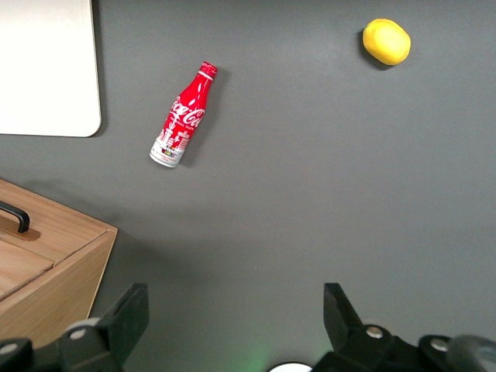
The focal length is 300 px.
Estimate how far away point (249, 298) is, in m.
0.618
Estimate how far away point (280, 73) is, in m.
0.519
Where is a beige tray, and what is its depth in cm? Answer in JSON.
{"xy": [46, 70], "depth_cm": 53.5}
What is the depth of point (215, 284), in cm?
61.4
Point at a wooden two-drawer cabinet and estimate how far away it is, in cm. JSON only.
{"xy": [46, 263], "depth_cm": 42.3}
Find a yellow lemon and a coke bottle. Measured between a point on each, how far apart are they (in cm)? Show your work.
Yellow lemon: pixel (387, 41), depth ≈ 46.0 cm
Coke bottle: pixel (183, 118), depth ≈ 49.4 cm
Gap across the image ≈ 34.3 cm
Depth gap = 49.4 − 46.0 = 3.4 cm
Straight-line distance = √(gap across the image² + depth gap²) = √(34.3² + 3.4²) = 34.5 cm
